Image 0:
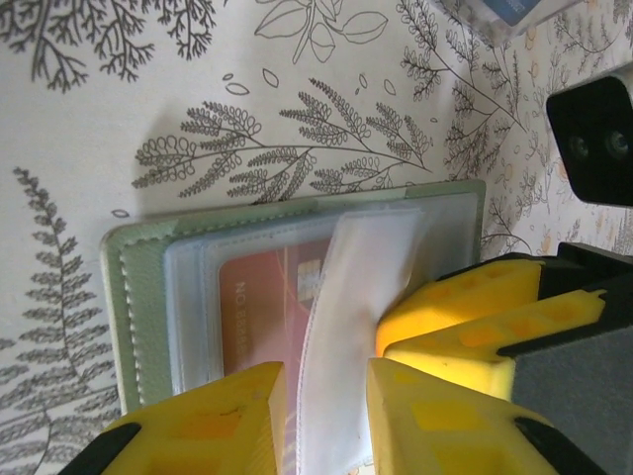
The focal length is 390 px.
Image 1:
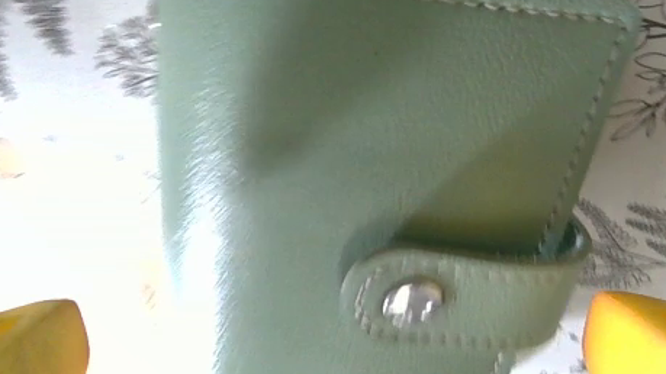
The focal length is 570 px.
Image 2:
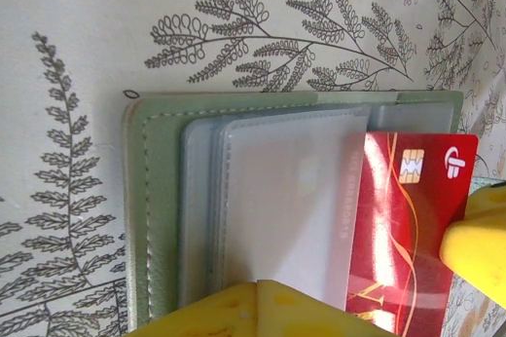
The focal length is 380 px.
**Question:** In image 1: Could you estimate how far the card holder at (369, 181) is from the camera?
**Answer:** 8.9 centimeters

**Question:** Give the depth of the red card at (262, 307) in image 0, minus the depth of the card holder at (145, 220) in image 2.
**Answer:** 2.6 centimeters

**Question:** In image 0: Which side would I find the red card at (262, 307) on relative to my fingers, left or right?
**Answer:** left

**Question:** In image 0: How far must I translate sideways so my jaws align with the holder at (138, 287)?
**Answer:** left by 4.1 centimeters

